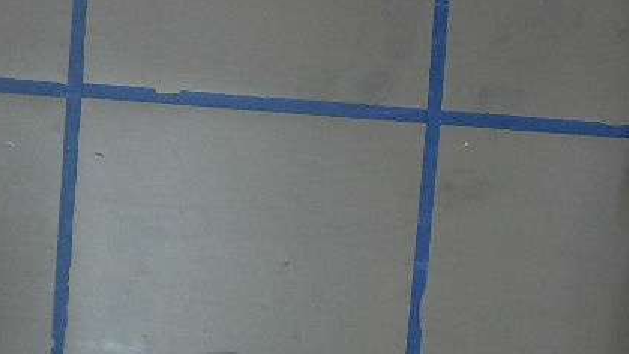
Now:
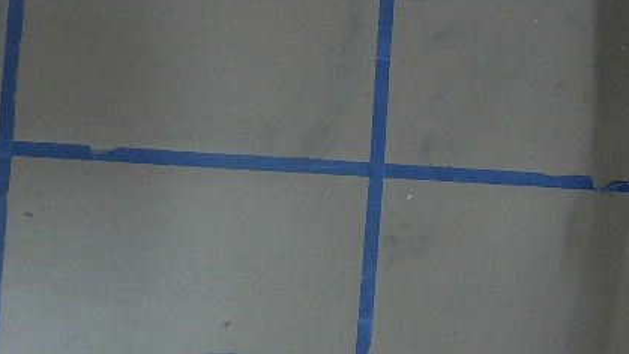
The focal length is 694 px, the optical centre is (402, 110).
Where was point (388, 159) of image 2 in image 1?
[445, 106]
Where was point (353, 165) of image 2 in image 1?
[410, 111]
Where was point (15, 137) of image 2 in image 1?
[85, 79]
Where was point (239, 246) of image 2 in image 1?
[298, 189]
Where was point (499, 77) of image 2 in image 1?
[559, 24]
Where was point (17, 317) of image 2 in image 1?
[88, 251]
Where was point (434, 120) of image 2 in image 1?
[492, 67]
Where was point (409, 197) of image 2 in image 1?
[466, 144]
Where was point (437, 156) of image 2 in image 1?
[495, 104]
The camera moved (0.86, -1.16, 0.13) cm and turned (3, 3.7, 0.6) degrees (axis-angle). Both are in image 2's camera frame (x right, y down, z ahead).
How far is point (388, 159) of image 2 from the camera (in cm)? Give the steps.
In image 1: (445, 106)
Lens distortion: small
With the camera's turn undone = (445, 106) rotated by (-3, -3.7, -0.6) degrees = (400, 142)
Shift in y = 142 - 159 = -17 px
Pixels from centre = 142 - 110 = 32 px
Depth = (focal length * move down - pixels from centre * move ahead) / shift = (694 * (-1.16) - 32 * 0.13) / (-17) = (-805.04 - 4.16) / (-17) = -809.2 / (-17) = 47.6 cm
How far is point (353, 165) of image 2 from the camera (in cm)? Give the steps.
In image 1: (410, 111)
Lens distortion: small
With the camera's turn undone = (410, 111) rotated by (-3, -3.7, -0.6) degrees = (365, 148)
Shift in y = 148 - 165 = -17 px
Pixels from centre = 148 - 110 = 38 px
Depth = (focal length * move down - pixels from centre * move ahead) / shift = (694 * (-1.16) - 38 * 0.13) / (-17) = (-805.04 - 4.94) / (-17) = -809.98 / (-17) = 47.6 cm
